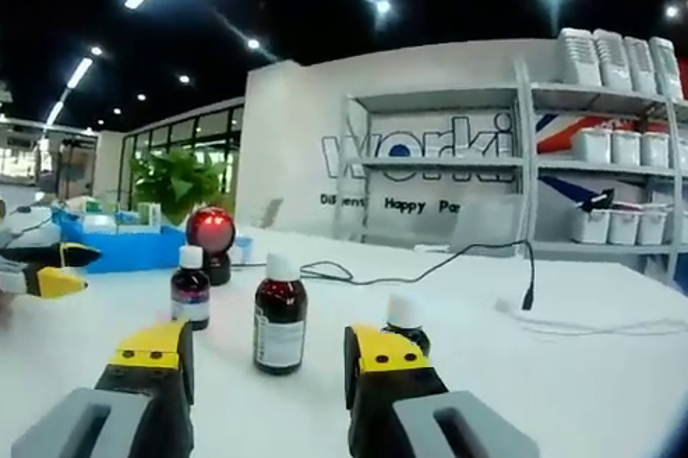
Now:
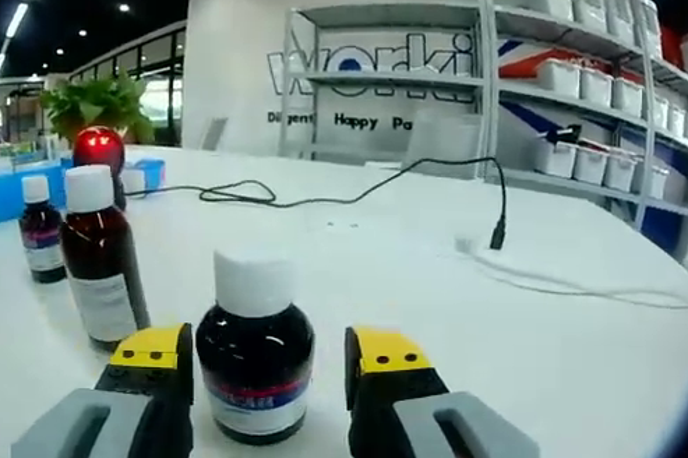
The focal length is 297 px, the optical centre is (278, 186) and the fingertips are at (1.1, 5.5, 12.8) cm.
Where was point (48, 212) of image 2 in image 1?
[197, 278]
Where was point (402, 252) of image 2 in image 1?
[458, 314]
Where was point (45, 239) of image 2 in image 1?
[197, 298]
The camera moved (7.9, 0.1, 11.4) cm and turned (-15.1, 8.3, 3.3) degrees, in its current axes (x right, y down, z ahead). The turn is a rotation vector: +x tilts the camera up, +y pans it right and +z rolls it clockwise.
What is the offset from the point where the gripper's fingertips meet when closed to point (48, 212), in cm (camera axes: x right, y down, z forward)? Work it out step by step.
In image 1: (197, 278)
Lens distortion: too large to triangulate
Depth ≈ 21.2 cm
Right of the camera ≈ -21.2 cm
Down from the camera ≈ 2.5 cm
From the fingertips = (right, down, depth) − fingertips = (-21.2, 2.5, 21.2) − (1.1, 5.5, 12.8) = (-22.3, -3.0, 8.4) cm
Is that point where the fingertips would close? no
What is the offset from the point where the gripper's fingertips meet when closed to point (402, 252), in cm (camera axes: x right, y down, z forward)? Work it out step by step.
In image 1: (458, 314)
Lens distortion: too large to triangulate
Depth ≈ 31.8 cm
Right of the camera ≈ 14.5 cm
Down from the camera ≈ 7.6 cm
From the fingertips = (right, down, depth) − fingertips = (14.5, 7.6, 31.8) − (1.1, 5.5, 12.8) = (13.4, 2.1, 19.0) cm
Is that point where the fingertips would close? no
